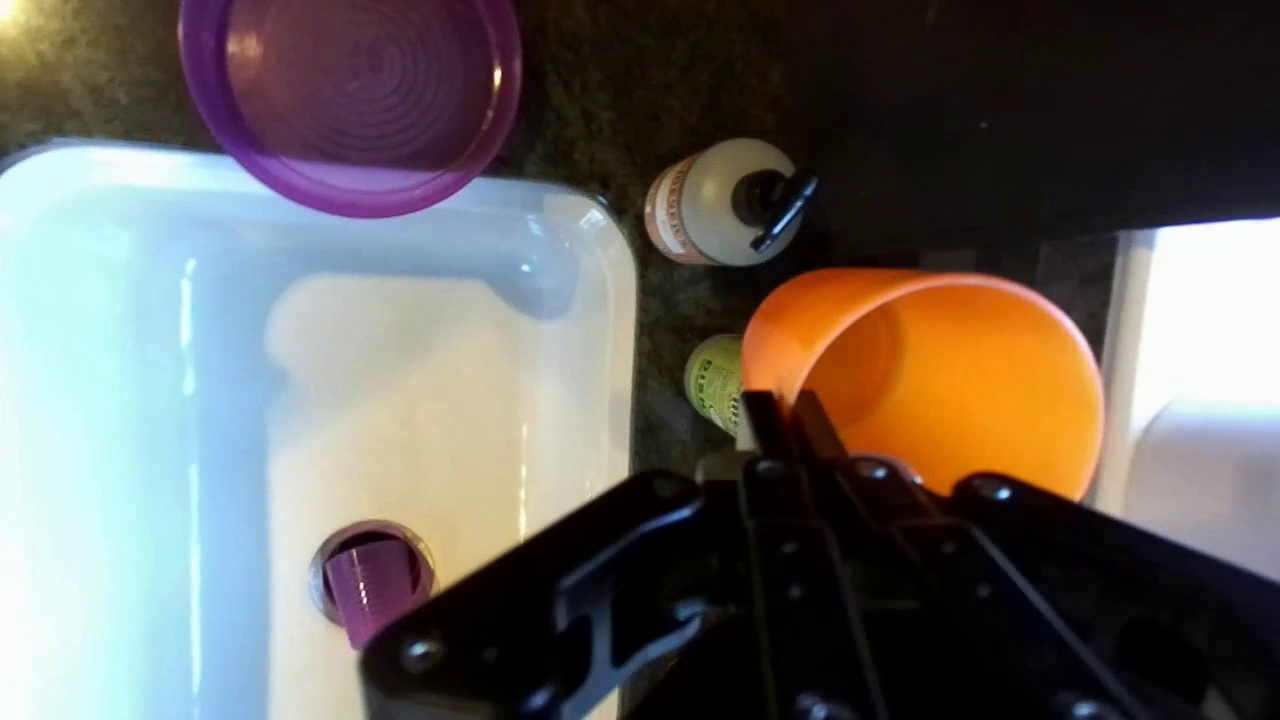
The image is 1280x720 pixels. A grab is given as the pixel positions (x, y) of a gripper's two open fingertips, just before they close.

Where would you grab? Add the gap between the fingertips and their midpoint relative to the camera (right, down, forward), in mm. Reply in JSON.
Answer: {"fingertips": [[762, 136], [776, 279]], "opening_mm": 68, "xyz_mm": [60, -74, 354]}

